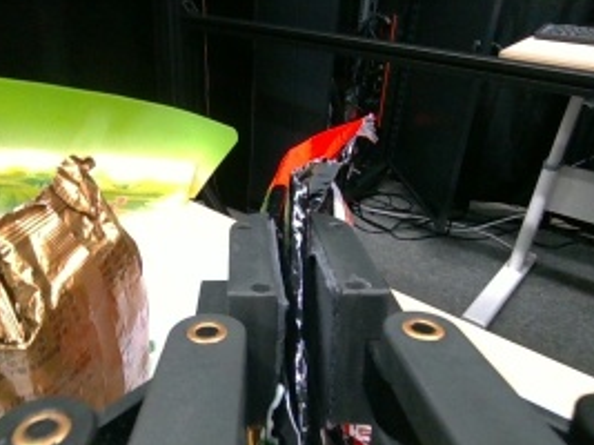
**Which has more distance from the camera: the spot at pixel (x=437, y=274) or the spot at pixel (x=486, y=214)?**
Farther: the spot at pixel (x=486, y=214)

**Which has more distance from the camera: the spot at pixel (x=403, y=125) or the spot at pixel (x=263, y=152)?**
Farther: the spot at pixel (x=403, y=125)

**Which has more distance from the camera: the spot at pixel (x=361, y=65) or the spot at pixel (x=179, y=176)?**
Farther: the spot at pixel (x=361, y=65)

**Depth estimate for the spot at pixel (x=430, y=185), please.**
Close to 1.80 m.

**What is the distance between the spot at pixel (x=437, y=274) and the spot at pixel (x=486, y=214), measured point to point?**
Roughly 0.46 m in a straight line.

**Tell me how far it is between the spot at pixel (x=179, y=176) and the spot at pixel (x=403, y=125).**
Roughly 1.81 m.

